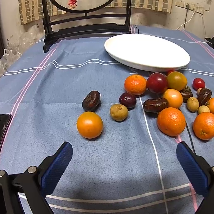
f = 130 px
* **the surface at (55, 93) depth:** 25.1cm.
* **distance from the surface at (145, 106) to the surface at (147, 101):** 1.0cm.
* **the surface at (29, 107) depth value:** 21.7cm.
* **the surface at (147, 103)/the surface at (146, 166) closer to camera:** The surface at (146, 166).
* **the surface at (146, 136) distance from lens:** 17.6cm.
